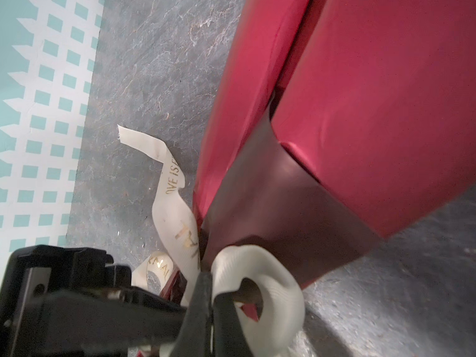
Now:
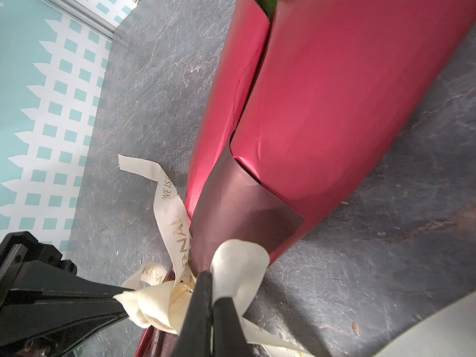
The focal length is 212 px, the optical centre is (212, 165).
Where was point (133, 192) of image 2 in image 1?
[134, 169]
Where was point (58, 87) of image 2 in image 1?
[48, 48]
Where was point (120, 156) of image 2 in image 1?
[120, 128]
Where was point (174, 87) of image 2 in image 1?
[178, 47]
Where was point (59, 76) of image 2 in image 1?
[48, 35]
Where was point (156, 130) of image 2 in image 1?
[158, 99]
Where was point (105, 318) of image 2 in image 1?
moved
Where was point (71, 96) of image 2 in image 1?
[63, 59]
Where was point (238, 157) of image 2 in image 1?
[286, 143]
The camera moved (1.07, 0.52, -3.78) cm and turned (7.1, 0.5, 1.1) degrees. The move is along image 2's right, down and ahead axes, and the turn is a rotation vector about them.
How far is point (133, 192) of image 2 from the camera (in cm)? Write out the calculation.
Same point in image 1: (134, 169)
Lens distortion: small
Without the rotation = (134, 169) rotated by (-7.1, -0.5, -1.1) degrees = (131, 197)
Parallax in y = 197 - 192 = 5 px, too small to triangulate
Estimated depth ≈ 34.9 cm
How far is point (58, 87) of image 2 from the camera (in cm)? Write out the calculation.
Same point in image 1: (48, 48)
Lens distortion: small, but non-square pixels can throw off triangulation
Estimated depth ≈ 60.4 cm
